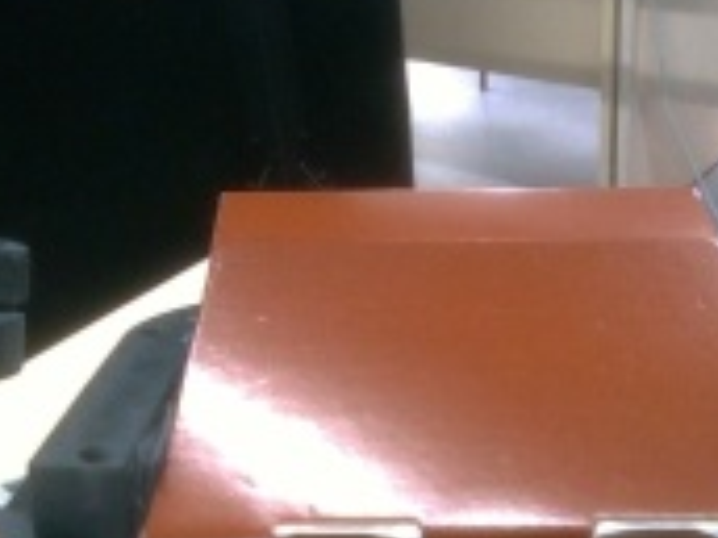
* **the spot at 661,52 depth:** 1.6 m
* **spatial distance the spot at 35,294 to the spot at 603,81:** 1.1 m
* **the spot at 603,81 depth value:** 1.7 m
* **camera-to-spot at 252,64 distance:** 1.6 m
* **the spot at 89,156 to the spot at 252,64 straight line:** 0.3 m
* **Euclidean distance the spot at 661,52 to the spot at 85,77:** 1.0 m
